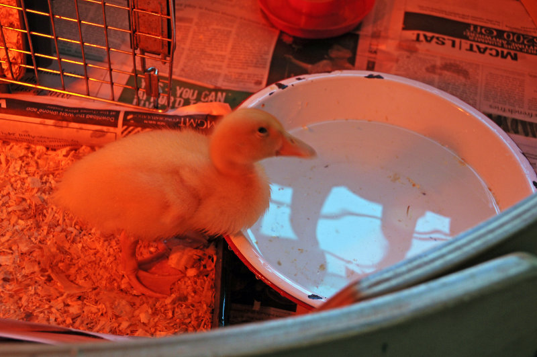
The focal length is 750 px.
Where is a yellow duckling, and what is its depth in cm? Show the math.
Pixel: (178, 183)
Edge pixels: (59, 205), (309, 146)
Apparent size = sqrt((309 - 59)^2 + (205 - 146)^2) = 257 px
Real size: about 16.5 cm
Depth = focal length * real size / apparent size = 750 * 16.5 / 257 = 48.2 cm
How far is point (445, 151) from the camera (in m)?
0.604
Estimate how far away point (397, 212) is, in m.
0.570
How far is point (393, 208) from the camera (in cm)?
57.1
